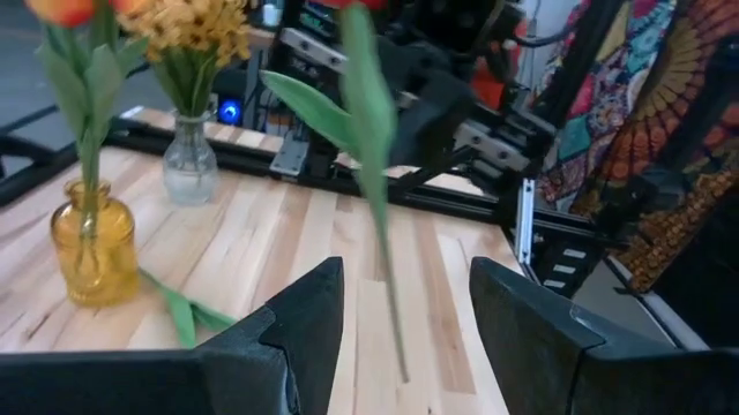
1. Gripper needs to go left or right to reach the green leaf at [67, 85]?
Left
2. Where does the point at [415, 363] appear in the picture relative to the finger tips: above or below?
Below
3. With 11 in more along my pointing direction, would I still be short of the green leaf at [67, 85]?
No
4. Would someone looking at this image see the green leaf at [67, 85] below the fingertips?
No
